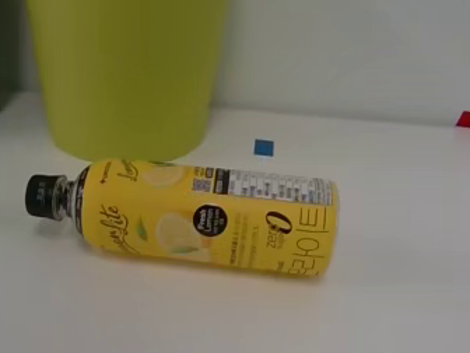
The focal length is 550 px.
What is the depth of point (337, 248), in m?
0.41
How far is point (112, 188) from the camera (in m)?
0.35
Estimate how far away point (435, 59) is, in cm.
59.0
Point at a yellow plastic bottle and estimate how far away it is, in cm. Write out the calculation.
Position in the image: (154, 210)
Endpoints: (25, 197), (334, 230)
Size in the image = √((334 - 25)² + (230 - 197)²) = 311 px
True size ≈ 20.4 cm
Distance = focal length × true size / size in the image = 550 × 20.4 / 311 = 36.1 cm
